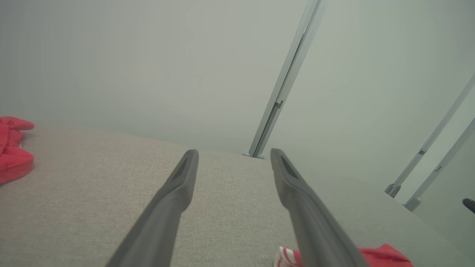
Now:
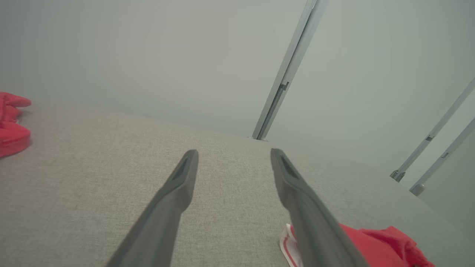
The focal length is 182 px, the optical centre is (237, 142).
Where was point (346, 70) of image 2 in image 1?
[337, 88]
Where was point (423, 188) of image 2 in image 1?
[418, 202]
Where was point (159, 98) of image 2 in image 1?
[157, 116]
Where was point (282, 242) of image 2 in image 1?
[276, 264]
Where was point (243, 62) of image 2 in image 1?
[239, 83]
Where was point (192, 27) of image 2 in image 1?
[190, 51]
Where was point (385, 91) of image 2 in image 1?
[376, 108]
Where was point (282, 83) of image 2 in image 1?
[276, 101]
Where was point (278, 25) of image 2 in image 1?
[272, 49]
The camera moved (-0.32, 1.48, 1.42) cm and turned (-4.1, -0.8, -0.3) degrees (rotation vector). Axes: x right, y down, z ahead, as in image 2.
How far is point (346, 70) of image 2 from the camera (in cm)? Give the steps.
Match in image 1: (337, 88)
Lens distortion: small
Corrected for the turn = (337, 88) rotated by (4.1, 0.8, 0.3) degrees = (343, 74)
Parallax in y = 74 - 70 = 4 px, too small to triangulate
Estimated depth ≈ 71.4 cm
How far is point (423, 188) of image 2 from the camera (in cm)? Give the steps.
Match in image 1: (418, 202)
Lens distortion: too large to triangulate
Estimated depth ≈ 92.8 cm
